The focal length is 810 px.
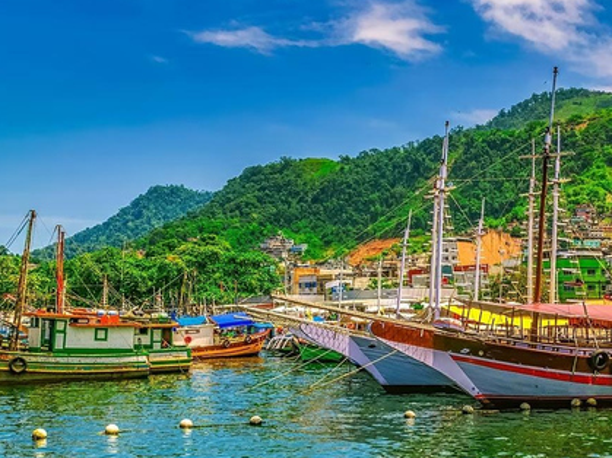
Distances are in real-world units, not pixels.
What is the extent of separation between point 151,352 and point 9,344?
801 centimetres

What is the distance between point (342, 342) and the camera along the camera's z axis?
44.3 m

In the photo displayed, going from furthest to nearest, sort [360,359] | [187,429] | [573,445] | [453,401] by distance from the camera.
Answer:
[360,359], [453,401], [187,429], [573,445]

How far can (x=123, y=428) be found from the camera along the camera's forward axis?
1090 inches

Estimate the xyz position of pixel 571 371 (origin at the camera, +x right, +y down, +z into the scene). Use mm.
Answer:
(10543, 5650, 30956)

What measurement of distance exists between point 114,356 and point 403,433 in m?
25.6

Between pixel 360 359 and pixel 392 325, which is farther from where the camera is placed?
pixel 360 359

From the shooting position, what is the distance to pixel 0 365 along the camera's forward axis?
139 ft

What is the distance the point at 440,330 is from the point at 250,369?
27845 millimetres

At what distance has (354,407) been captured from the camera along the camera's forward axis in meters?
33.3

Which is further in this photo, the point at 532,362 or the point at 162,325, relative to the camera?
the point at 162,325

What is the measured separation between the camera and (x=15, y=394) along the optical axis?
126 feet

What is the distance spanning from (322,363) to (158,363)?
1822cm

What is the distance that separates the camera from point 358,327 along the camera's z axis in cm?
4817

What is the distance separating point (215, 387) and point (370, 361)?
8.56 metres

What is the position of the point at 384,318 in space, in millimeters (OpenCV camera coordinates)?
(3256, 3718, 33038)

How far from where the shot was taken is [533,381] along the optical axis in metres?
30.6

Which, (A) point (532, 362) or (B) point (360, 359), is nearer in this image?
(A) point (532, 362)

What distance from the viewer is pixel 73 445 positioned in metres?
24.0

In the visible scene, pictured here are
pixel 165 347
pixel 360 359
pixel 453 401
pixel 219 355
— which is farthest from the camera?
pixel 219 355

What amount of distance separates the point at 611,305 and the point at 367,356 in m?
13.1

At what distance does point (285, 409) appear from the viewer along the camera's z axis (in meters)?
33.0

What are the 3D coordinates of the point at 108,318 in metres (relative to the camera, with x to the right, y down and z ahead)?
(-11.16, 5.19, 47.21)
